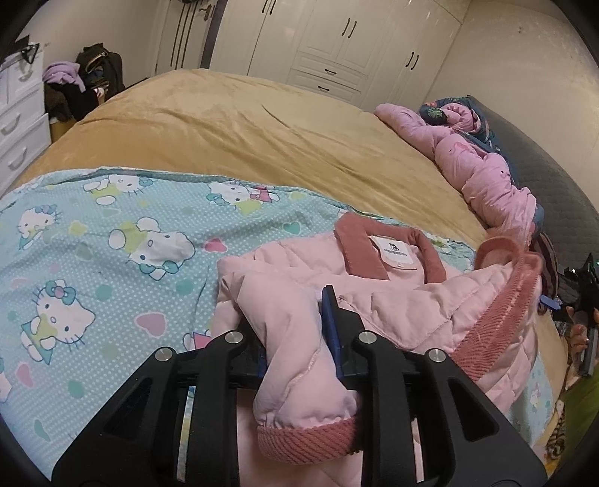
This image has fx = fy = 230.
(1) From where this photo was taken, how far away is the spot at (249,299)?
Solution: Close to 9.3 centimeters.
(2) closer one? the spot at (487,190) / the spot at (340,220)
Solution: Should be the spot at (340,220).
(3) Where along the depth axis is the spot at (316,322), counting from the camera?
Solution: Roughly 8.5 centimeters from the viewpoint.
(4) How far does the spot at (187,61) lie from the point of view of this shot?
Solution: Estimated at 179.8 centimeters.
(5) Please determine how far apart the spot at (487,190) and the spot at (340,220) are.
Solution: It's about 84.0 centimeters.
